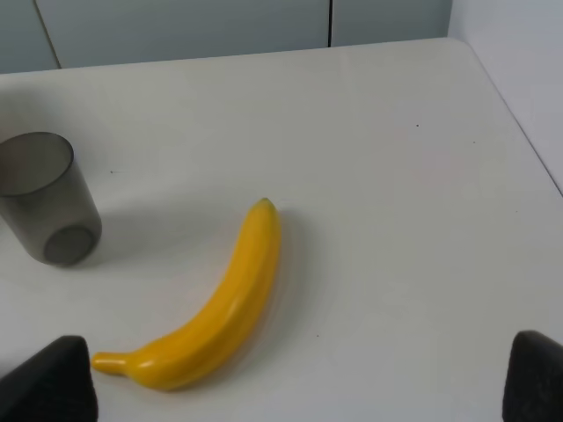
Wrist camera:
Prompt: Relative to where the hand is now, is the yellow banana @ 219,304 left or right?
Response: Measured against the claw, the yellow banana @ 219,304 lies left.

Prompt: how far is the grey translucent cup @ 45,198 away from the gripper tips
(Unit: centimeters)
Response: Measured at the fingertips, my distance to the grey translucent cup @ 45,198 is 32.8 cm.

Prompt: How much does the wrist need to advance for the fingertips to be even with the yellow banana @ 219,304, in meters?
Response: Along where the gripper points, the separation between its tips and the yellow banana @ 219,304 is 0.235 m.

